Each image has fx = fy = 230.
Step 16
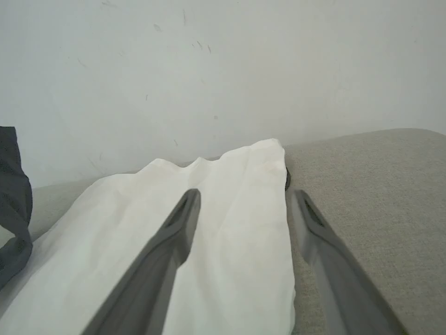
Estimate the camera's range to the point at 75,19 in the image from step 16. 50.6 cm
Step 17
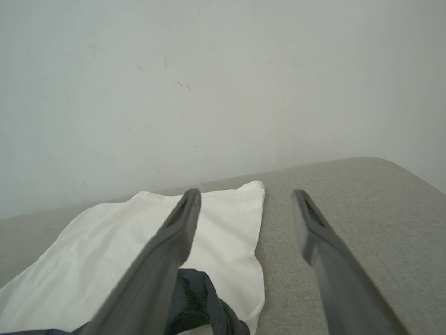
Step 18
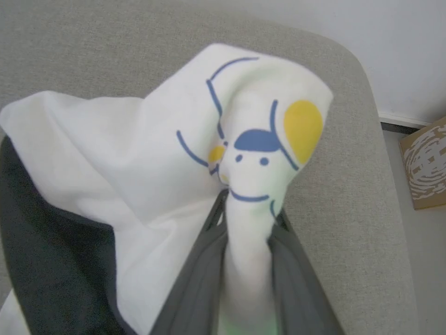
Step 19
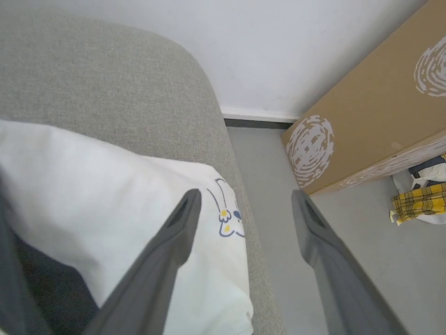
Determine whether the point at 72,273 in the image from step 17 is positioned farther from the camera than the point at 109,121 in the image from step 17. no
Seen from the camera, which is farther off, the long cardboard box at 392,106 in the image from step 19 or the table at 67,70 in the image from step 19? the long cardboard box
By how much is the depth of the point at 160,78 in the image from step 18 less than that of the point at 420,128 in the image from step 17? 34.1 cm
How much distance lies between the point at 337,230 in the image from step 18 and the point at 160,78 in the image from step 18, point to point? 22.6 cm
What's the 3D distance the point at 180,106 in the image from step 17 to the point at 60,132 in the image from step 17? 33.3 cm
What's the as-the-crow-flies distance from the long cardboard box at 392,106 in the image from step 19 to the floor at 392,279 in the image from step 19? 64.2 cm
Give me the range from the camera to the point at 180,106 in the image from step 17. 58.7 cm
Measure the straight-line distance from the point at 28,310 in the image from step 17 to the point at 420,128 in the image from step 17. 87.4 cm
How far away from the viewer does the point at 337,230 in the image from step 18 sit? 21.1 cm
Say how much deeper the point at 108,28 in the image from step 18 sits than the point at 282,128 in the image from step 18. 17.0 cm
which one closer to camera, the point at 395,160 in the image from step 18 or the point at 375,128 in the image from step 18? the point at 375,128 in the image from step 18
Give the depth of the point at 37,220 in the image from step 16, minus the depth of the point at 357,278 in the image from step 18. 19.3 cm
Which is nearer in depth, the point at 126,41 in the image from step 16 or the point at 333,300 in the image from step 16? the point at 333,300 in the image from step 16
